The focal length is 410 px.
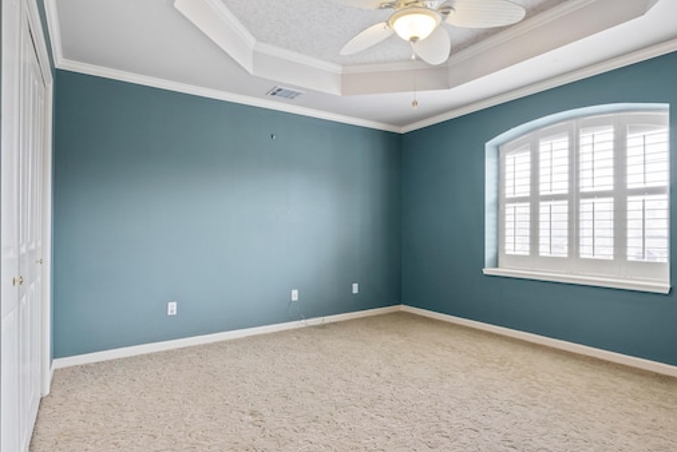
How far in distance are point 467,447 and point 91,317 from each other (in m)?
3.21

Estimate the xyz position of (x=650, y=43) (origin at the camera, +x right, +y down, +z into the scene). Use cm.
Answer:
(239, -140, 299)

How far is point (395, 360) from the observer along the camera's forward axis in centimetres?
353

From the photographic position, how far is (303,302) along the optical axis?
4.83m

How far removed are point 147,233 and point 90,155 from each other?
798 mm

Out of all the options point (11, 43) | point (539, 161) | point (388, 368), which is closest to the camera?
point (11, 43)

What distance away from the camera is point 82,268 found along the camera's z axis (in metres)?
3.67

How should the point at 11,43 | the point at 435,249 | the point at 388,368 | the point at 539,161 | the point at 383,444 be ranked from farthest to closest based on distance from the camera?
1. the point at 435,249
2. the point at 539,161
3. the point at 388,368
4. the point at 383,444
5. the point at 11,43

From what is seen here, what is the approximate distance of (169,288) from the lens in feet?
13.2

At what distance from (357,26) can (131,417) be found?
127 inches

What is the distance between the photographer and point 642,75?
10.4 ft

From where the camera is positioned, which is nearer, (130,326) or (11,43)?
(11,43)

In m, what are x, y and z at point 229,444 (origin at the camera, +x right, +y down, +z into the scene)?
(-0.57, 1.16, 2.23)

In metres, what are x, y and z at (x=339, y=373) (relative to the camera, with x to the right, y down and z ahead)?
(0.01, 1.17, 3.24)

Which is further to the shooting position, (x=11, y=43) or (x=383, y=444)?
(x=383, y=444)

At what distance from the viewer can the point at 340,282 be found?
5134 millimetres

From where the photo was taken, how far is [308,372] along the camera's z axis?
330 cm

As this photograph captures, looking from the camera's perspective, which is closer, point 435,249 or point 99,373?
point 99,373

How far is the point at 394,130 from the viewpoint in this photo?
558 centimetres

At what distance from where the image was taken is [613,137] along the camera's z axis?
11.4ft

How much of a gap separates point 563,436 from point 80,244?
152 inches

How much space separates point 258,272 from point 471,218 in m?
2.47

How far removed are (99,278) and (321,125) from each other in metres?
2.81
